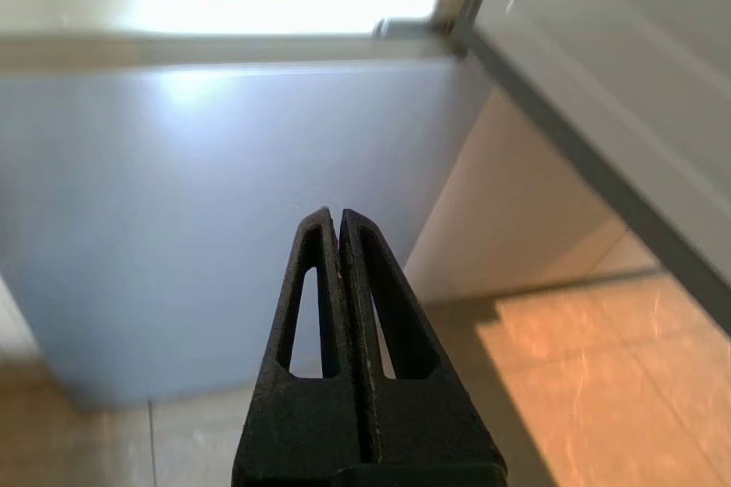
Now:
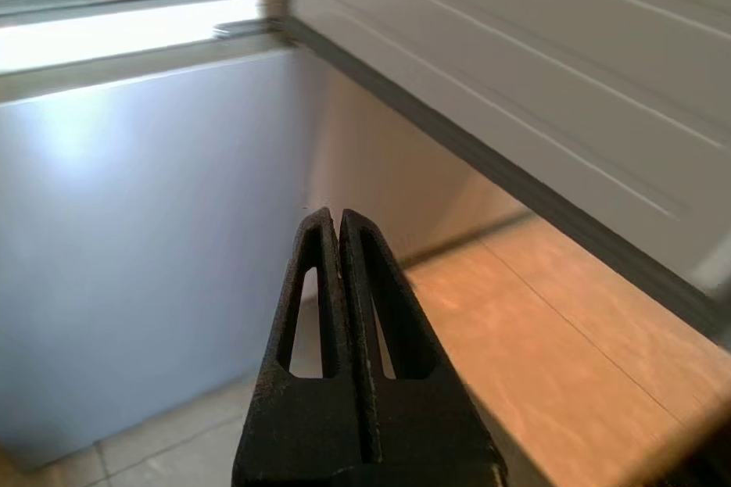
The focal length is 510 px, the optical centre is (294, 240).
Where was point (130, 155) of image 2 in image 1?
[253, 145]
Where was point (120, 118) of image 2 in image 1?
[253, 106]
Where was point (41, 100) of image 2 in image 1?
[175, 75]
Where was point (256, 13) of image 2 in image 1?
[430, 11]
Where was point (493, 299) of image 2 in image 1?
[586, 356]
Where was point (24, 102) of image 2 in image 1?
[158, 74]
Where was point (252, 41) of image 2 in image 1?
[416, 45]
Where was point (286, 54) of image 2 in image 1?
[450, 65]
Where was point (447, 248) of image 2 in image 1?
[547, 286]
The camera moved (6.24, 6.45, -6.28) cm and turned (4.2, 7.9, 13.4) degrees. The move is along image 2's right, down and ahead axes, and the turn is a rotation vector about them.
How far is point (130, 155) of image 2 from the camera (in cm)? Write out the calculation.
Same point in image 1: (253, 145)
Lens distortion: small
Without the rotation = (253, 145) rotated by (-4.2, -7.9, -13.4) degrees = (165, 202)
Disparity in y = 202 - 155 = 47 px
Pixels from centre = 202 - 240 = -38 px
Depth = (focal length × move down - pixels from centre × move ahead) / disparity = (510 × 6.45 - (-38) × (-6.28)) / 47 = (3289.5 - 238.64) / 47 = 3050.86 / 47 = 64.9 cm
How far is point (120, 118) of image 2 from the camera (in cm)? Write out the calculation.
Same point in image 1: (253, 106)
Lens distortion: small
Without the rotation = (253, 106) rotated by (-4.2, -7.9, -13.4) degrees = (157, 164)
Disparity in y = 164 - 118 = 46 px
Pixels from centre = 164 - 240 = -76 px
Depth = (focal length × move down - pixels from centre × move ahead) / disparity = (510 × 6.45 - (-76) × (-6.28)) / 46 = (3289.5 - 477.28) / 46 = 2812.22 / 46 = 61.1 cm
